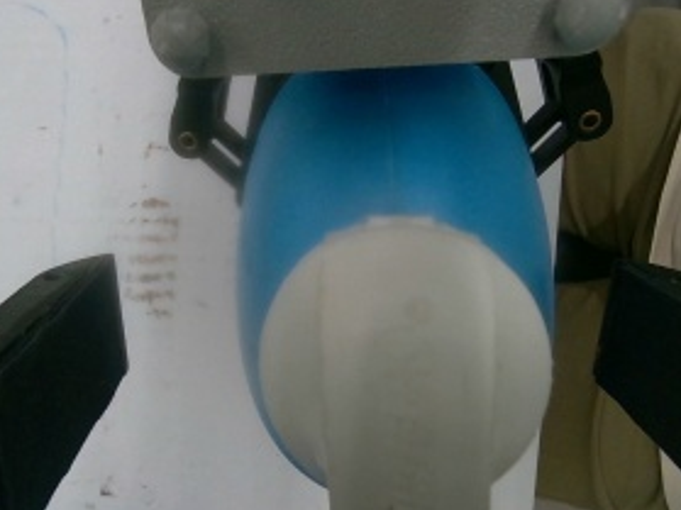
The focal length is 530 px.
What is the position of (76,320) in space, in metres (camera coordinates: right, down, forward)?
(-0.042, 0.011, 0.082)

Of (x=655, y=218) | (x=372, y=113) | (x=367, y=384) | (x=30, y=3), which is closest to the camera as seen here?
(x=367, y=384)

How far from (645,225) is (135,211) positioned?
36.4 cm

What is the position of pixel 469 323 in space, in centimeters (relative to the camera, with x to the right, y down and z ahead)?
(1.7, 0.9, 7.1)

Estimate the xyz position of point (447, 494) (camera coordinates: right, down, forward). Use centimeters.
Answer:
(1.4, 3.2, 7.3)

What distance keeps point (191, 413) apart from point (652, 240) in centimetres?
33.3

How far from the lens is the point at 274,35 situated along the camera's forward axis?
79 millimetres

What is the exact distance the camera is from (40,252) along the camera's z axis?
314mm

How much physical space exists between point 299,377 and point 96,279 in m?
0.040

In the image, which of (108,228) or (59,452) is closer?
(59,452)

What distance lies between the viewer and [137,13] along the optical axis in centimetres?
31.0

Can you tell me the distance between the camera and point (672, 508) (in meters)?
0.397

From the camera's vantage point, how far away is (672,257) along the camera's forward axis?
36.8cm

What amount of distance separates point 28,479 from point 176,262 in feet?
0.832

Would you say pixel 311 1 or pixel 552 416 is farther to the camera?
pixel 552 416

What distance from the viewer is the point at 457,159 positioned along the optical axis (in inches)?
3.47

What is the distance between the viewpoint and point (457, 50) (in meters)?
0.081

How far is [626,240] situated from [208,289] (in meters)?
0.330

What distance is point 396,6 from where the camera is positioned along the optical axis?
0.254 feet

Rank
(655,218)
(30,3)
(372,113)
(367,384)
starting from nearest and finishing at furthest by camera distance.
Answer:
(367,384) < (372,113) < (30,3) < (655,218)

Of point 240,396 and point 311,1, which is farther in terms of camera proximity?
point 240,396

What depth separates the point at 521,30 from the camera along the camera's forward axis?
8.0cm

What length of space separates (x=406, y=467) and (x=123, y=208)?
0.935 feet
